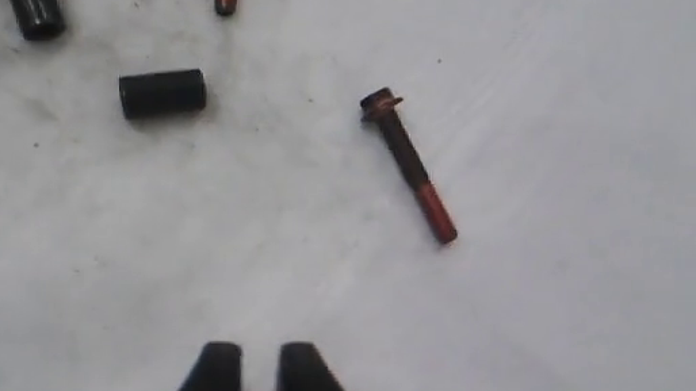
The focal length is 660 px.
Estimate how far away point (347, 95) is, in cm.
30.6
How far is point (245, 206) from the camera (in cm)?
28.7
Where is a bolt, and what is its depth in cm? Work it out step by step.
Position in the image: (378, 107)
Opposite edges: (375, 92), (437, 240)
Apparent span = √((437 - 375)² + (240 - 92)²) = 160 px
Actual span ≈ 7.2 cm
Depth = focal length · actual span / apparent span = 660 · 7.2 / 160 = 29.7 cm
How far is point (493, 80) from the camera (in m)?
0.324
